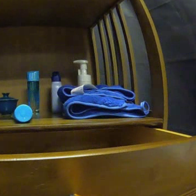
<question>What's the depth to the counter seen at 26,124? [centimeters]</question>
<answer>28.2</answer>
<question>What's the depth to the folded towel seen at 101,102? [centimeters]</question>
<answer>36.0</answer>
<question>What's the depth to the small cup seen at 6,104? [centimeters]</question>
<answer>47.6</answer>
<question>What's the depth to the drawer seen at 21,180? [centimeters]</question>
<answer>12.1</answer>
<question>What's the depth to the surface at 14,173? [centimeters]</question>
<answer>11.9</answer>
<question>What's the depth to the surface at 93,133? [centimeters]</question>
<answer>37.9</answer>
